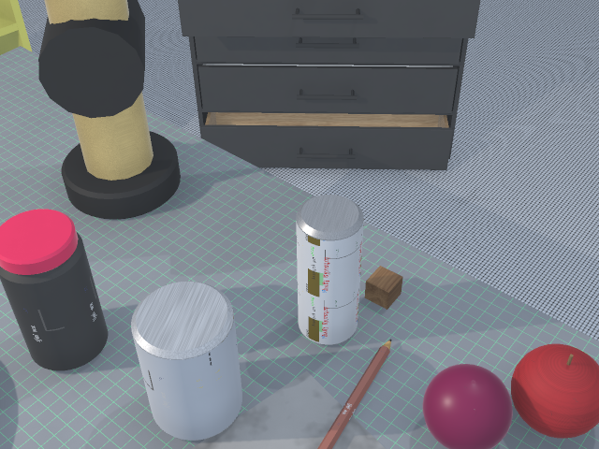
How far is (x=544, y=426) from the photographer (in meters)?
0.564

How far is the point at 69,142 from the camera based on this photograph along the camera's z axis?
892mm

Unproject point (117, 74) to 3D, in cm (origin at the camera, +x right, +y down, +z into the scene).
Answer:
(-16.5, -13.6, 68.5)

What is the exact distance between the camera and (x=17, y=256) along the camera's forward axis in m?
0.560

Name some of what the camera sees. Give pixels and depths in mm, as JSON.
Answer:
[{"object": "ball", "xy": [467, 408], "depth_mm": 542}]

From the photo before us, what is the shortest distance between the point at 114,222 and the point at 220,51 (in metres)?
1.077

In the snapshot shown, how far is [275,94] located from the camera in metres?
1.857

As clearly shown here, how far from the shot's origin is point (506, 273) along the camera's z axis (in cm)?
167.6

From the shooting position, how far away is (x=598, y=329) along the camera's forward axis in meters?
1.554

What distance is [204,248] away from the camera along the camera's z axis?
0.756m

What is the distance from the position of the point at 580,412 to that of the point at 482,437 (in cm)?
7.5

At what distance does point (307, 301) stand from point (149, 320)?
145mm

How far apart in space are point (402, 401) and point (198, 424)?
0.167m

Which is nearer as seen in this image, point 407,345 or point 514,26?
point 407,345

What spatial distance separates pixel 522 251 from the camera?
5.668ft

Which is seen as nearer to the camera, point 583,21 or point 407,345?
point 407,345

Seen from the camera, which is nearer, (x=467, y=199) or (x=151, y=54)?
(x=467, y=199)

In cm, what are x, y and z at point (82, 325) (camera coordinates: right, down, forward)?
(-17.7, 8.2, 61.7)
